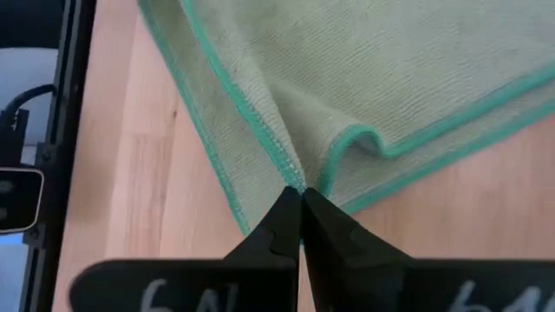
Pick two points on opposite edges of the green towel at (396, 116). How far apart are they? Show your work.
Actual span ≈ 17.9 cm
Edge pixels: (191, 116), (543, 116)
Span in pixels = 543 − 191 = 352 px
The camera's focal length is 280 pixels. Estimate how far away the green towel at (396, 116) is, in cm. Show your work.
Depth = focal length × actual span / span in pixels = 280 × 17.9 / 352 = 14.2 cm
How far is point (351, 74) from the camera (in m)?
0.151
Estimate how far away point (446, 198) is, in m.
0.137
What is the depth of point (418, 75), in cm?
13.9
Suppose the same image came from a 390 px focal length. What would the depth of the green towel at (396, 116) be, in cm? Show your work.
Depth = focal length × actual span / span in pixels = 390 × 17.9 / 352 = 19.8 cm
